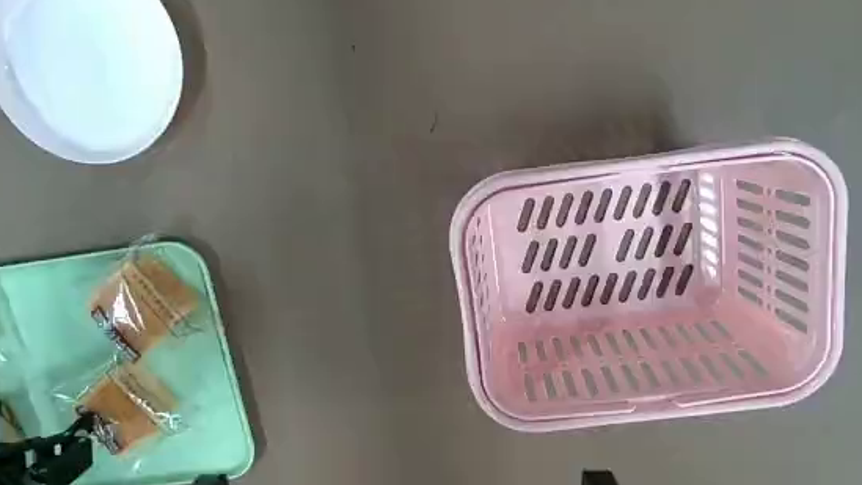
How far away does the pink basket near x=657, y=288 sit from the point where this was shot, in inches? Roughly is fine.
Looks like 23 in.
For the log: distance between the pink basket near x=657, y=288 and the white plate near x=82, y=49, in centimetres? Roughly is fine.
Around 58 cm.
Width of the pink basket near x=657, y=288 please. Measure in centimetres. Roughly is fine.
It measures about 19 cm.
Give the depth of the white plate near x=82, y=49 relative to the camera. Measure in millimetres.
Close to 554 mm.
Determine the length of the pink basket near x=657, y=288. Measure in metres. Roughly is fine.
I make the pink basket near x=657, y=288 about 0.27 m.
